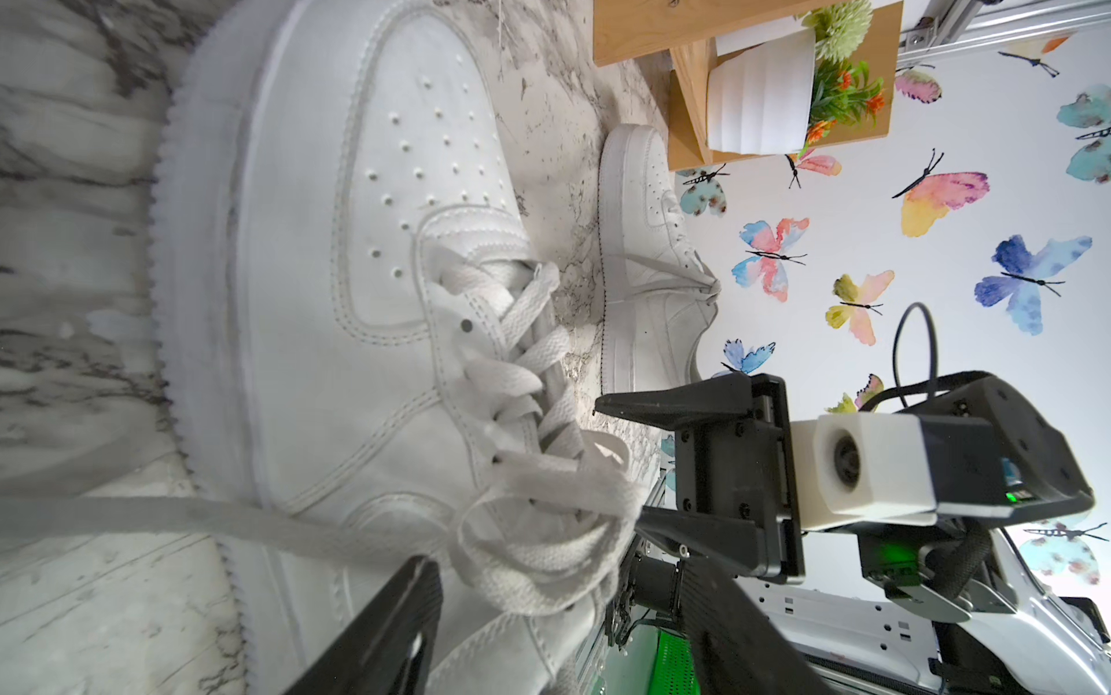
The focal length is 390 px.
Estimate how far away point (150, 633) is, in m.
0.106
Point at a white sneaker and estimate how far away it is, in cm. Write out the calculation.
Location: (661, 288)
Opposite edges: (602, 258), (697, 257)
Span in pixels = sqrt((697 - 602)^2 + (258 - 257)^2) = 95 px
Real span ≈ 9.4 cm
Distance from the camera = focal length * real span / span in pixels = 390 * 9.4 / 95 = 38.6 cm
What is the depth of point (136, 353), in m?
0.099
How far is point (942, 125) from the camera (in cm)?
64.2
